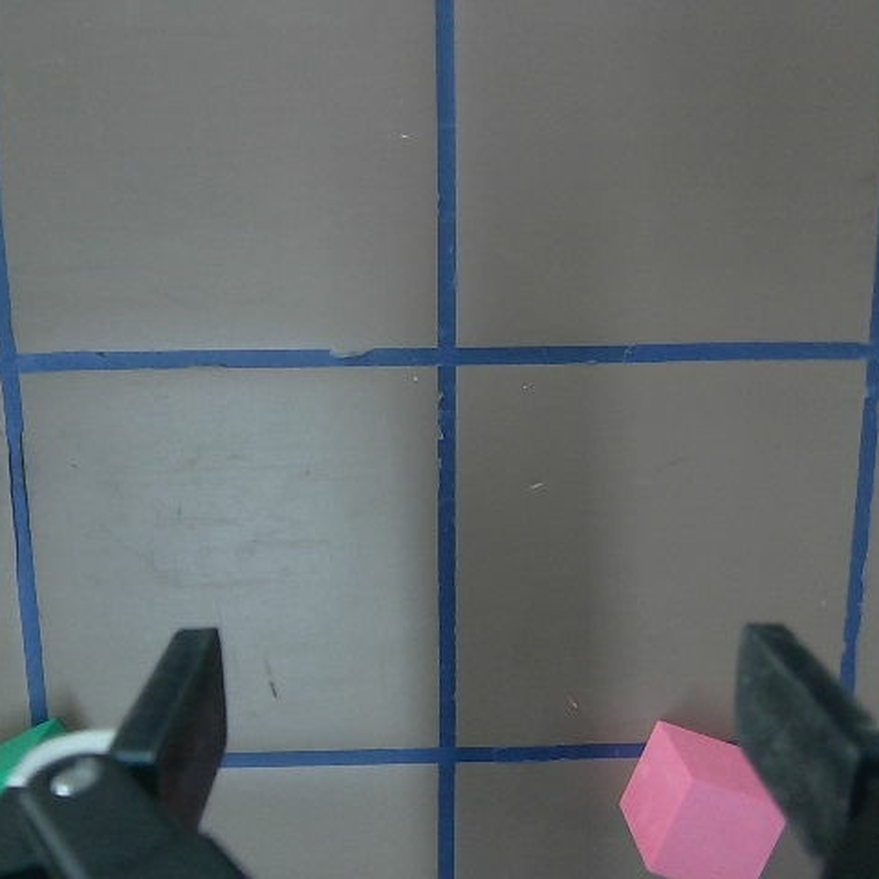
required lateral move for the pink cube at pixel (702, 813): Right
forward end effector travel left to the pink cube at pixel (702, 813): 25.4 centimetres
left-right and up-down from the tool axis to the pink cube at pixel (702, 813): 13.2 centimetres right, 21.6 centimetres down
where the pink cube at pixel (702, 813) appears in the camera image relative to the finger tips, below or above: Below
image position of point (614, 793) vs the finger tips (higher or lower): Lower
